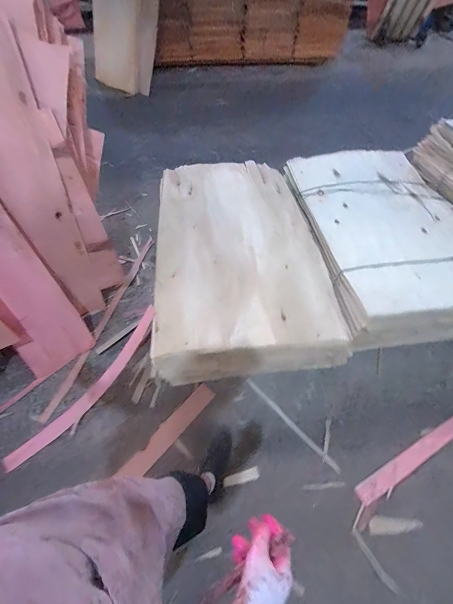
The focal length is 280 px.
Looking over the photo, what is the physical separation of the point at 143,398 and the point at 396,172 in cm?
203.6

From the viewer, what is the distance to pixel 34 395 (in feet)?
4.544

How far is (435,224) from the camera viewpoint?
59.64 inches

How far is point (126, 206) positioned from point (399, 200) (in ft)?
6.274

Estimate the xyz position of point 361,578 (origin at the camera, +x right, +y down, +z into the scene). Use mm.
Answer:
(510, 1047, 1057)

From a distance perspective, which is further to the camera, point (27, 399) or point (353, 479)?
point (27, 399)

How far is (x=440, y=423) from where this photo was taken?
4.496 feet

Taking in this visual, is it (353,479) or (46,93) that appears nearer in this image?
(46,93)

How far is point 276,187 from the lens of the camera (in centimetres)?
171.6

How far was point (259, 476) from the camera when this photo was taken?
4.049 feet

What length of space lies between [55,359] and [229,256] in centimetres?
110.5

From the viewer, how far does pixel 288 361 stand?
126.2cm

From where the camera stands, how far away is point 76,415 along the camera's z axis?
4.392 ft

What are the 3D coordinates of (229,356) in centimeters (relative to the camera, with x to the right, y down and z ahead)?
(1.3, 22.9, 116.7)

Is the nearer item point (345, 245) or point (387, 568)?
point (387, 568)

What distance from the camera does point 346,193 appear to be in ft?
5.404

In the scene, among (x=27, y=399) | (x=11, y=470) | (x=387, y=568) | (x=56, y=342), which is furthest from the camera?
(x=56, y=342)

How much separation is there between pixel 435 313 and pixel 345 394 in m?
0.556

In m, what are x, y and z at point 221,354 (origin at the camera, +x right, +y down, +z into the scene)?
(-0.021, 0.218, 1.153)

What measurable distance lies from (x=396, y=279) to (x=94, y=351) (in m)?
1.593

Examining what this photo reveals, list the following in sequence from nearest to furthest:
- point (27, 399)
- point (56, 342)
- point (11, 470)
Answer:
point (11, 470) < point (27, 399) < point (56, 342)

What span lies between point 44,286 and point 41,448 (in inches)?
30.39

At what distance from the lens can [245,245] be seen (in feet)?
4.672
